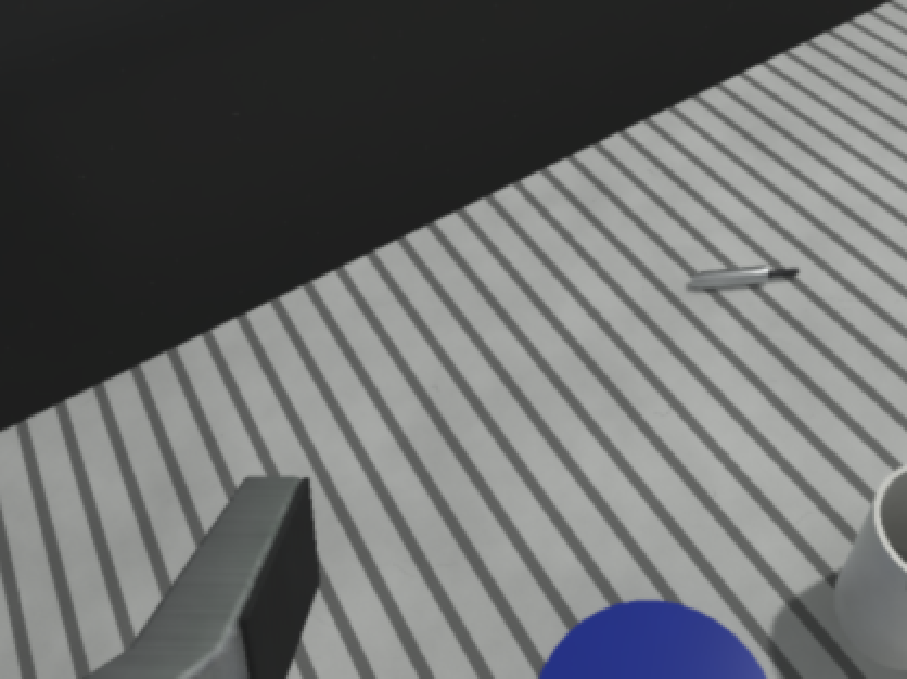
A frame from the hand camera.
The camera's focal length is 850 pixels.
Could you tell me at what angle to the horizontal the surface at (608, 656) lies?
0 degrees
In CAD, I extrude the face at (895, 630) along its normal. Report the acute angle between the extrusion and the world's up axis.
90 degrees
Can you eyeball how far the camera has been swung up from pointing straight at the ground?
39 degrees
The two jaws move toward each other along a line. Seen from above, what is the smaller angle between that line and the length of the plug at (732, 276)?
3 degrees
